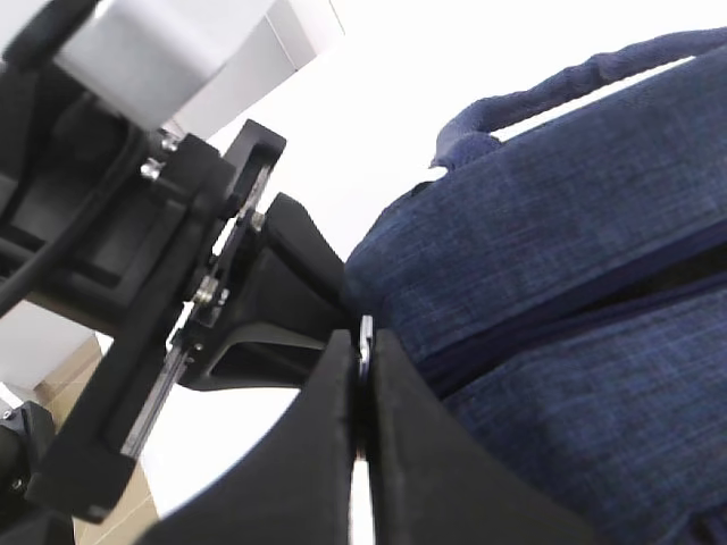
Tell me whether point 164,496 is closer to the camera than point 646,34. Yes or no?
Yes

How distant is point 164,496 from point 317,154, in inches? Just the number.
13.5

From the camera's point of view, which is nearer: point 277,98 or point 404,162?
point 404,162

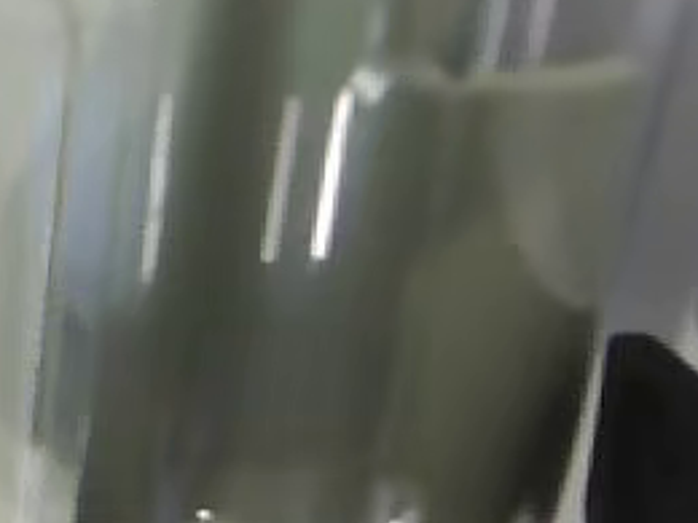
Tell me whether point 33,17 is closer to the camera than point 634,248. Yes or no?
Yes

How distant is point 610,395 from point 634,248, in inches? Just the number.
1.1

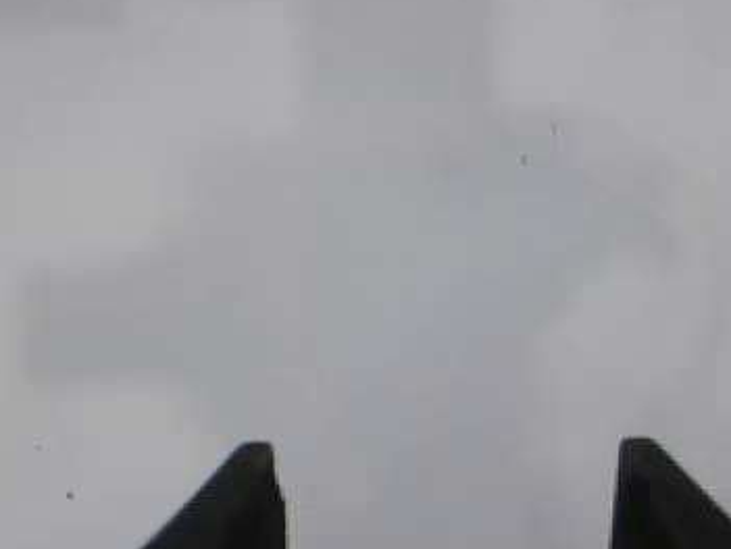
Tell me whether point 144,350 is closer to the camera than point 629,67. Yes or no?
Yes

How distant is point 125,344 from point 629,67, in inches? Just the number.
7.4

